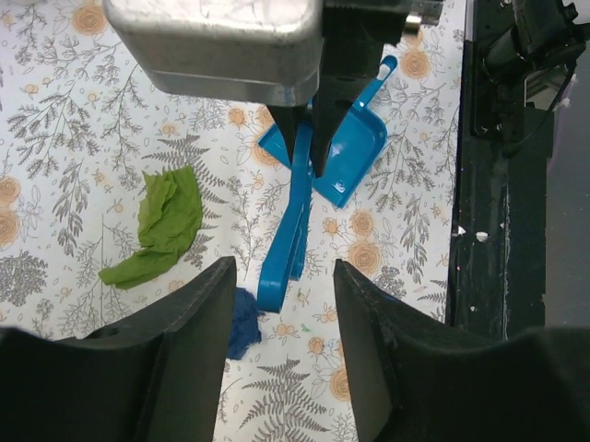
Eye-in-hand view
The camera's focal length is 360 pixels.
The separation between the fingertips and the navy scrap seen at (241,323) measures 27.8 centimetres.
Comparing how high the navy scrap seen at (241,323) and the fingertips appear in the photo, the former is lower.
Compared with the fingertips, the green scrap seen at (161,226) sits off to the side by 14.0 centimetres left.
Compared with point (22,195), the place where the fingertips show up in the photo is lower.
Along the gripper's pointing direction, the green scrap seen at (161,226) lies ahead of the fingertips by 17.2 centimetres.
